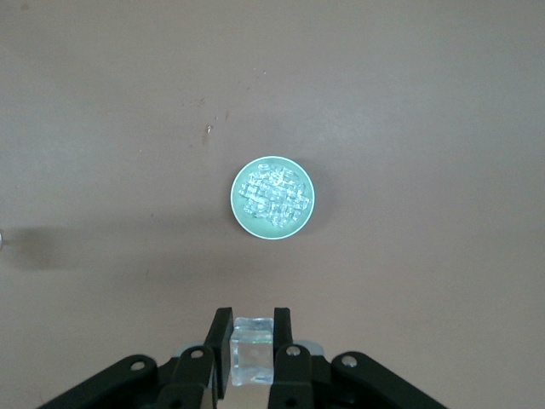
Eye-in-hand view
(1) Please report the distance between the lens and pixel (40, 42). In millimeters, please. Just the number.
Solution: 552
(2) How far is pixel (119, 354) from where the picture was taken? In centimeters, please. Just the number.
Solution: 62.5
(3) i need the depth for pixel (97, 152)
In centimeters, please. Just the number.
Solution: 57.5
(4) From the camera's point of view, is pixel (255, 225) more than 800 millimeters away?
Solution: no
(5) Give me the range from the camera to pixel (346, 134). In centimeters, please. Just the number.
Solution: 56.5
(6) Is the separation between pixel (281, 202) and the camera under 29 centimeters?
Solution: no
